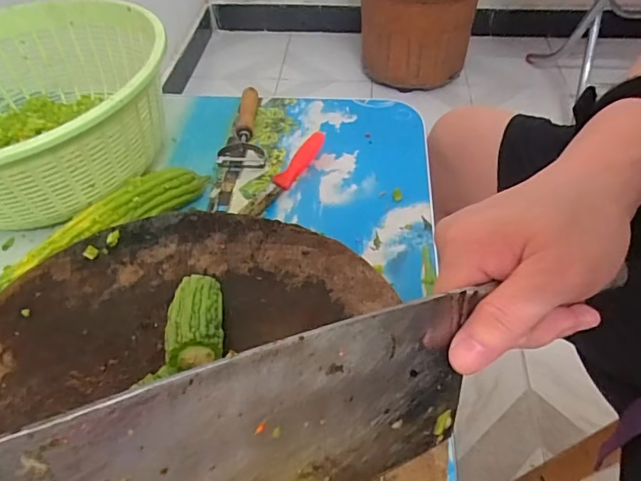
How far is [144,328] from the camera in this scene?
357 millimetres

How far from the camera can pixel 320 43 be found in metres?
1.57

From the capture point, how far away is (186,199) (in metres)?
0.48

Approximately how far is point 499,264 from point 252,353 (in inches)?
4.60

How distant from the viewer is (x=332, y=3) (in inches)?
57.87

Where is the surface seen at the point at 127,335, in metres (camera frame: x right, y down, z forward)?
(-0.138, 0.068, 0.353)

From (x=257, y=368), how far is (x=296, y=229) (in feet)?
0.81

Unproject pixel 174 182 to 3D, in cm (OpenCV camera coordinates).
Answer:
(-14.0, -5.5, 47.2)

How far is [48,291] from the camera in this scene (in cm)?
37.8

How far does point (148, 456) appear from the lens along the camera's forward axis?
0.16m

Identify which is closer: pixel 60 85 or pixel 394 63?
pixel 60 85

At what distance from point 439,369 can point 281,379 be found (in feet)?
0.27

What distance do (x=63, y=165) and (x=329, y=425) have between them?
334 millimetres

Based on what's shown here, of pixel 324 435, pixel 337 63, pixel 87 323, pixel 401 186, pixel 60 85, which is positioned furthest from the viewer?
pixel 337 63

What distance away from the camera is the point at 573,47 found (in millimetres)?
1290

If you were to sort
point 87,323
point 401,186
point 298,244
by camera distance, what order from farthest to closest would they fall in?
1. point 401,186
2. point 298,244
3. point 87,323

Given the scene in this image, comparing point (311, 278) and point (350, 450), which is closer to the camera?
point (350, 450)

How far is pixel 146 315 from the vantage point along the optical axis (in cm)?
36.3

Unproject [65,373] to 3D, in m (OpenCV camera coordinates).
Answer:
(-0.172, 0.090, 0.332)

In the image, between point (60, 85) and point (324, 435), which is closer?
point (324, 435)

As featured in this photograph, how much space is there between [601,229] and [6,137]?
0.51 metres

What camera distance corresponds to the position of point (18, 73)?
1.865 feet

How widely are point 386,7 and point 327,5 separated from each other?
1.121ft
